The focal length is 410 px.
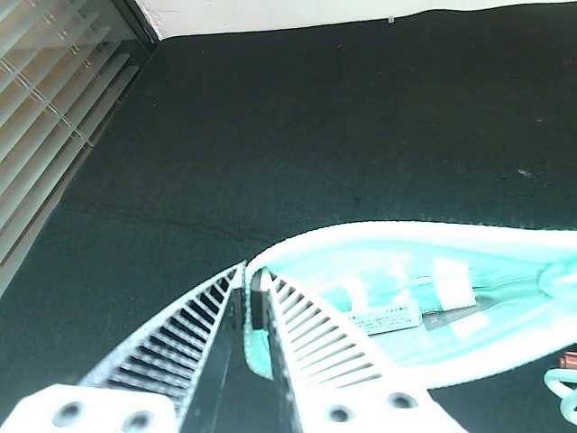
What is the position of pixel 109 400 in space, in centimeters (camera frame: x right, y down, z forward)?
(-3.0, 3.3, 7.2)

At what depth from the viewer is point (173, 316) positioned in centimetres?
10.5

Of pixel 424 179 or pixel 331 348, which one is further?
pixel 424 179

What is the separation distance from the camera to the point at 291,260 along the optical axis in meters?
0.150

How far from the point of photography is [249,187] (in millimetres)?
446

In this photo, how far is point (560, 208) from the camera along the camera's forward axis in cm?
33.8

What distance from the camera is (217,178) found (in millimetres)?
466

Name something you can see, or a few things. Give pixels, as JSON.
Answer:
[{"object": "pouch", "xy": [433, 299]}, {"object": "window blind", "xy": [45, 81]}]

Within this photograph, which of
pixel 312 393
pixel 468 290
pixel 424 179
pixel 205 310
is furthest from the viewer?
pixel 424 179

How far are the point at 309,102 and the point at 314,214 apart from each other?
0.493 feet

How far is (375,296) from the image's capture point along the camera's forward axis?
0.167 meters

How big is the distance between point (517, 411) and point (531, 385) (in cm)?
2.0

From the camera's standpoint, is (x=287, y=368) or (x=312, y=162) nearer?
(x=287, y=368)

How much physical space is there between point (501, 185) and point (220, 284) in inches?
12.75

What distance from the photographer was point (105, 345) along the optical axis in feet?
1.312

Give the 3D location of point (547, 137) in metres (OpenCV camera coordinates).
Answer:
(0.244, -0.067, 0.373)

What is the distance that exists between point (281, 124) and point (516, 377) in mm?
331

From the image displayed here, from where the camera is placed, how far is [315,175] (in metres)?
0.428
